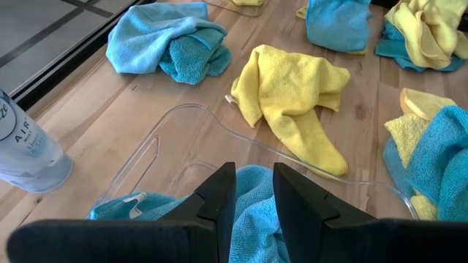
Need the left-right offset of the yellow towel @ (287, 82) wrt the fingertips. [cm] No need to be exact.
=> right: 7 centimeters
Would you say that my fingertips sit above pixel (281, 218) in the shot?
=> yes
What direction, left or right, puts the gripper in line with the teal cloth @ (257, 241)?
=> right
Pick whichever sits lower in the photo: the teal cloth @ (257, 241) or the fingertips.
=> the teal cloth @ (257, 241)
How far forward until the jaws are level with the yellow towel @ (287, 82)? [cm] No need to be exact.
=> approx. 29 centimeters
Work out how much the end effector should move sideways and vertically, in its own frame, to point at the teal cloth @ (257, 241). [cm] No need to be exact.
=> right: 1 centimeter, down: 13 centimeters
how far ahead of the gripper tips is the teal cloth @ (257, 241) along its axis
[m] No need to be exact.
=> approx. 0.09 meters
